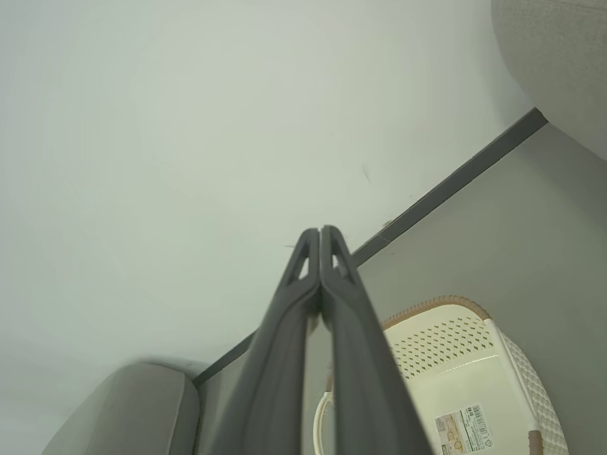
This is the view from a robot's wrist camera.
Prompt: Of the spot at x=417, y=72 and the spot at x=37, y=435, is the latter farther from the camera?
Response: yes

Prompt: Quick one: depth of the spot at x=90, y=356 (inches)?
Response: 43.7 inches

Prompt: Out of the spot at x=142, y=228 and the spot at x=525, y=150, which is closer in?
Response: the spot at x=525, y=150

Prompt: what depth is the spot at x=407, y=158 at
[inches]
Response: 23.5 inches

